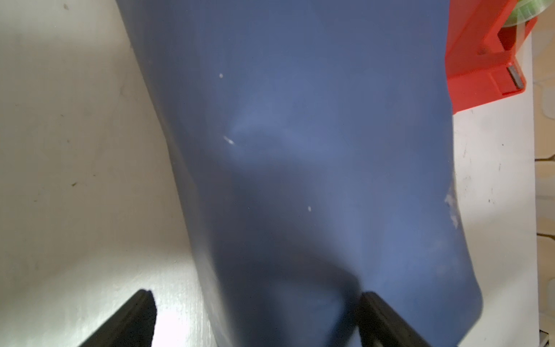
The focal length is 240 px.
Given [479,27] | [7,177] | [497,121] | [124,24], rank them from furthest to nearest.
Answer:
[497,121] → [479,27] → [124,24] → [7,177]

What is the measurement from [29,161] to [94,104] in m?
0.035

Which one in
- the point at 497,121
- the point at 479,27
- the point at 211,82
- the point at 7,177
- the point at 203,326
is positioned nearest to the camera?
the point at 211,82

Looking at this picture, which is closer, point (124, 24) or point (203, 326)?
point (124, 24)

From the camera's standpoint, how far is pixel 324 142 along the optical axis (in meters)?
0.081

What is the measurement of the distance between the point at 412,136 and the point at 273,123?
7.0cm

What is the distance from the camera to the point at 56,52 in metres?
0.099

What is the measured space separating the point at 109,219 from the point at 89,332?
0.164 ft

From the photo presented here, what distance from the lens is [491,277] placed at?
0.385 metres

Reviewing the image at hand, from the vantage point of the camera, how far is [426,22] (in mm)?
112

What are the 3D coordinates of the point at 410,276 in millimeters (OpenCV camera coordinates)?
(63, 46, 122)

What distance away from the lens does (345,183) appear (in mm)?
89

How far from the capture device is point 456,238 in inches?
5.53

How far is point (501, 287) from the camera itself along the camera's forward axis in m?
0.407

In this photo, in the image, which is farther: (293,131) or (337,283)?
(337,283)

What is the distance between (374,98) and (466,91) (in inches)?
8.94

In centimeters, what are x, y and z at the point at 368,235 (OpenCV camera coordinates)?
(3.6, 2.3, 10.2)

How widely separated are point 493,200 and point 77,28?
1.696 feet

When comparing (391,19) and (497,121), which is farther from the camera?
(497,121)

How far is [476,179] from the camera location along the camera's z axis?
1.167ft

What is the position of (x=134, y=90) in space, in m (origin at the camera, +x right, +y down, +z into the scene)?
(-0.074, -0.040, 0.118)

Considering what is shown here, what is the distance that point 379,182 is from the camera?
0.329ft

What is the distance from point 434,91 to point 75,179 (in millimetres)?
174
